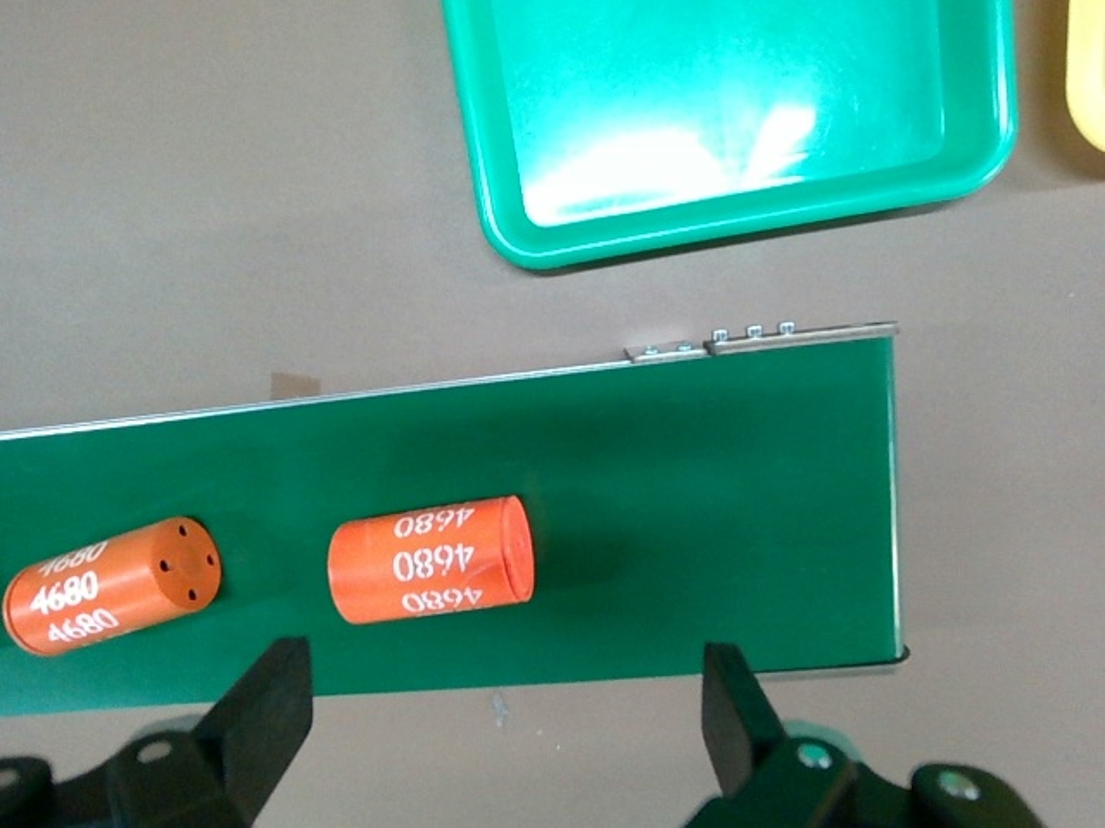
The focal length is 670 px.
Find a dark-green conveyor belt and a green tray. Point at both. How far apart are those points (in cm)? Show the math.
Dark-green conveyor belt: pixel (726, 501), depth ≈ 29.9 cm
Green tray: pixel (743, 214), depth ≈ 32.3 cm
Offset in the image plane ≈ 13.7 cm
Depth offset = 32.3 − 29.9 = 2.4 cm
Total distance = √(offset in the image plane² + depth offset²) = √(13.7² + 2.4²) = 13.9 cm
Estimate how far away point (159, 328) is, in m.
0.383
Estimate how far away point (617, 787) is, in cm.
40.8
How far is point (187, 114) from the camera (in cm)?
35.9
